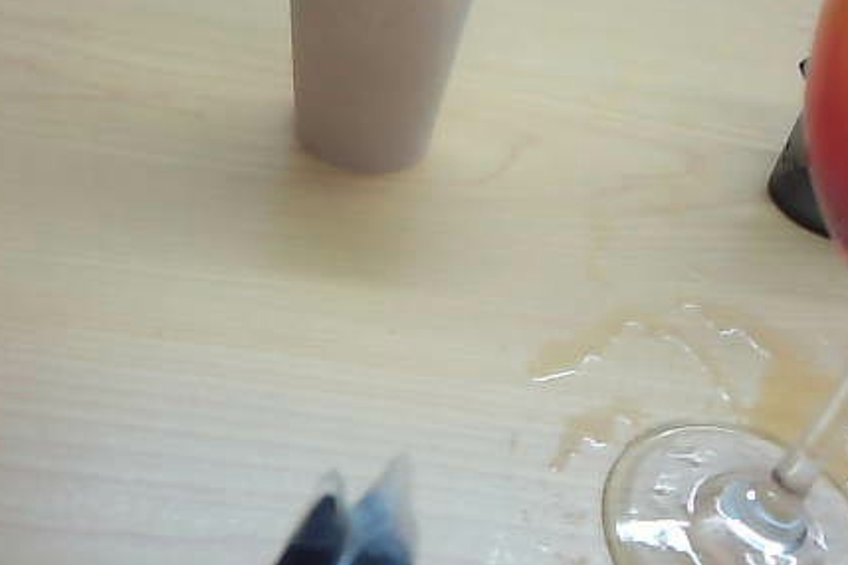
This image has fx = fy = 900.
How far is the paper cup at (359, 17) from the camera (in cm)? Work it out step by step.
Physical size: about 5.8 cm
Edge pixels: (292, 17), (464, 17)
Apparent size = 464 - 292 = 172 px
Depth = focal length * physical size / apparent size = 900 * 5.8 / 172 = 30.3 cm
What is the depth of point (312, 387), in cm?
25.6
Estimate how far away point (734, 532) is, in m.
0.24
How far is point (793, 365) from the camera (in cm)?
29.2
